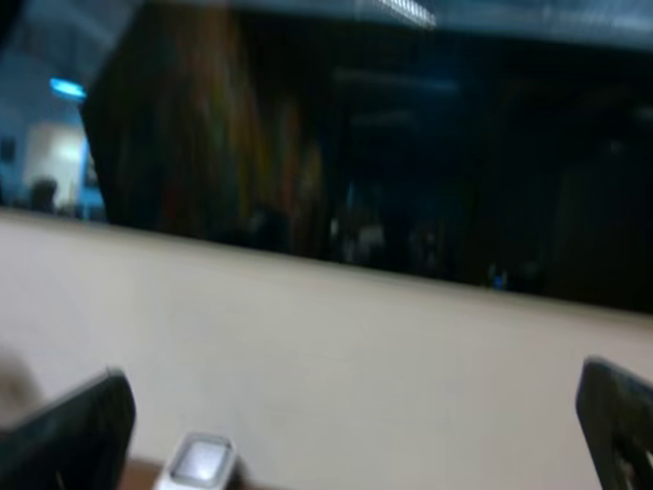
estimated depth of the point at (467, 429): 675mm.
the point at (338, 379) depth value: 703mm.
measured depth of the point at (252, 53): 695mm.
